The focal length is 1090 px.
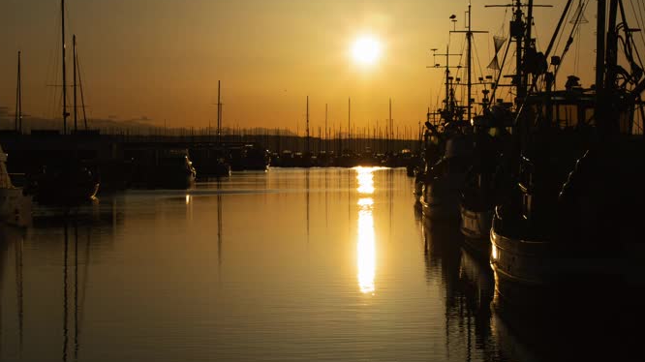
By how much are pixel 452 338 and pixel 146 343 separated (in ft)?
21.2

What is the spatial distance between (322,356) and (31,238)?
104 ft

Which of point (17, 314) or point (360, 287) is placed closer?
point (17, 314)

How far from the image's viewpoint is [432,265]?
39.2m

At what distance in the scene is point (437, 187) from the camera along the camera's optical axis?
63645 millimetres

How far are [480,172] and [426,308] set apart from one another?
21596mm

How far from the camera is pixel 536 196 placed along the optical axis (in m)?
28.8

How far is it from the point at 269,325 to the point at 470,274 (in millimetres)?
13249

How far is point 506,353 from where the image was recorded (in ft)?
71.1

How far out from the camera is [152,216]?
6675 cm

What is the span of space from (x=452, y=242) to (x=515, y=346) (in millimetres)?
27439

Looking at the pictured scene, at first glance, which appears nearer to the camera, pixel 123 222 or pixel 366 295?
pixel 366 295

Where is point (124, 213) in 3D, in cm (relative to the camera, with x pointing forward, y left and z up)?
(6954, 1262, -208)

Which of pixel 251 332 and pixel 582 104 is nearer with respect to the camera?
pixel 251 332

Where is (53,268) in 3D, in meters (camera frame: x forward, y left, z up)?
(36.72, 9.03, -2.95)

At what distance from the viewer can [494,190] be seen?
4339 cm

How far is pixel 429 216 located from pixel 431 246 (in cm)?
1763

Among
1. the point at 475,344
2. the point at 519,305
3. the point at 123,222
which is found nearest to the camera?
the point at 475,344

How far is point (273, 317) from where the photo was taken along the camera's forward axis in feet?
84.7

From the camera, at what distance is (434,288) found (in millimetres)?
32229

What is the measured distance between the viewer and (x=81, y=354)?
827 inches

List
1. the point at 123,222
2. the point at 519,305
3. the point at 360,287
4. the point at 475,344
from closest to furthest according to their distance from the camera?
the point at 475,344, the point at 519,305, the point at 360,287, the point at 123,222

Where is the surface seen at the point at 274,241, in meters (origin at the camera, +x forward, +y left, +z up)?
(48.29, 2.12, -2.69)
